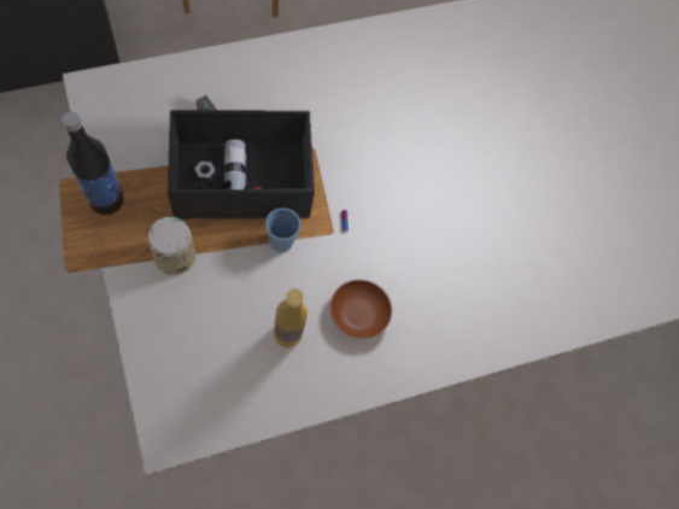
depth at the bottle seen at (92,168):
1.21m.
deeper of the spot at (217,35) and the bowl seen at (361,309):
The spot at (217,35).
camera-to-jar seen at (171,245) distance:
1.25m.
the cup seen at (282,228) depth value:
1.40m.
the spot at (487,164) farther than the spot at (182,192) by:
0.26m.
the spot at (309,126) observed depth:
1.39m.
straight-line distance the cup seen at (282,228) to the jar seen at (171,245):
0.26m.
